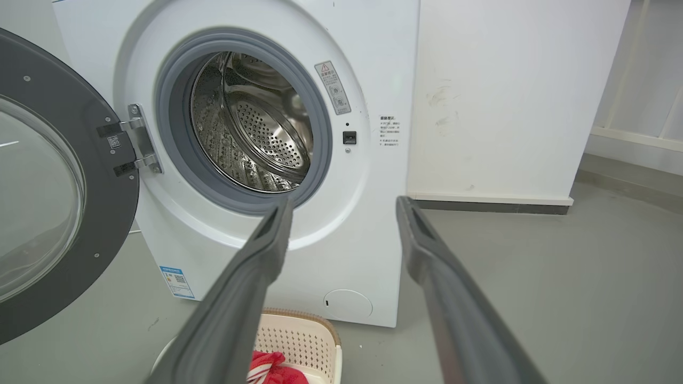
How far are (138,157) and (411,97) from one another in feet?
1.720

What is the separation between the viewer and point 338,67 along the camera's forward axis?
40.1cm

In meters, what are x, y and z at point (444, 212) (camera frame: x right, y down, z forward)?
(0.441, 0.098, 1.106)

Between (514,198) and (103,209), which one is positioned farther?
(514,198)

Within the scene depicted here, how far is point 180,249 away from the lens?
635 millimetres

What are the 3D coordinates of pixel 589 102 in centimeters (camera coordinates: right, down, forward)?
(81.3, -28.1, 82.6)

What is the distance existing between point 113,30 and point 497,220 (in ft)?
4.008

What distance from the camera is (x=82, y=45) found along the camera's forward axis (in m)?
0.442

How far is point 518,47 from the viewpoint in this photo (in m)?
0.801

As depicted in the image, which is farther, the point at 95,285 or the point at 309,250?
the point at 95,285

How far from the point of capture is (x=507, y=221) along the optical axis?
1.021m

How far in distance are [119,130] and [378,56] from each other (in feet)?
1.563

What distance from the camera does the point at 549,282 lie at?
743 mm

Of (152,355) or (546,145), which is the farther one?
(546,145)

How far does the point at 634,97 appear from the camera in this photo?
1.086m

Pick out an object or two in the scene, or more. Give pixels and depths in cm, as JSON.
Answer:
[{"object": "hinge", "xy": [140, 138], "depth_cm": 51.9}, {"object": "grey warning sticker", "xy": [332, 87], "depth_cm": 41.7}, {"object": "small coded tag", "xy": [113, 142], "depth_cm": 47.3}, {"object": "washing machine door", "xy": [112, 203], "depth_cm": 48.0}]

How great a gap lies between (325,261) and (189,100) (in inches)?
17.10

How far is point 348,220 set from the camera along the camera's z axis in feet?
1.647
